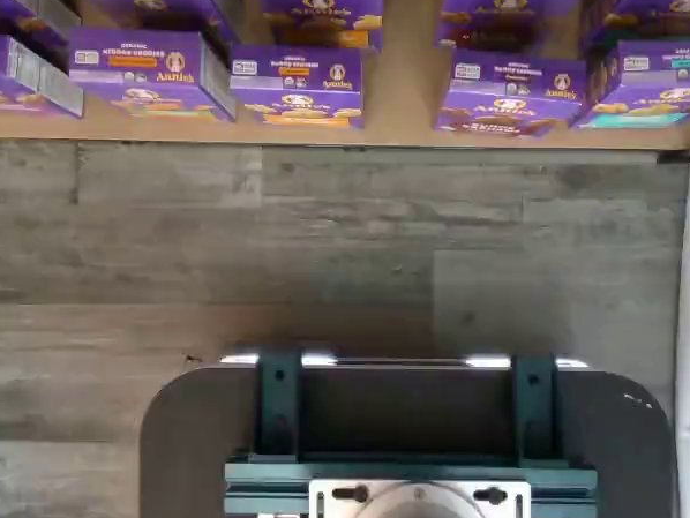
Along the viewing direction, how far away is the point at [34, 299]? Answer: 101.4 cm.
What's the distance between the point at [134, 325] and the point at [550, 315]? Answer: 59.5 cm.
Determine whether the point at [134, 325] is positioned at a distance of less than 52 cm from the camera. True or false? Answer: False.
